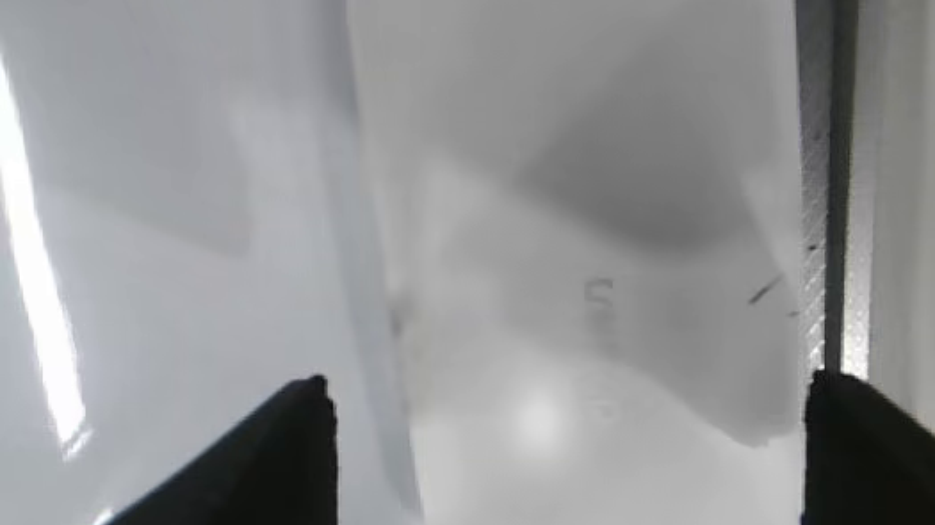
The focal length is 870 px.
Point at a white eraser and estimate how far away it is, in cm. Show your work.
Pixel: (579, 264)
Opposite edges: (388, 293), (802, 261)
Apparent span = √((802 − 388)² + (293 − 261)²) = 415 px
Real span ≈ 6.0 cm
Distance = focal length × real span / apparent span = 870 × 6.0 / 415 = 12.6 cm
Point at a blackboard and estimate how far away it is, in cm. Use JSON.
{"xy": [161, 210], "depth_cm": 15.8}
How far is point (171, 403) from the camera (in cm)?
16.9
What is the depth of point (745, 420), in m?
0.131
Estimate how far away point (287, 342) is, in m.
0.165
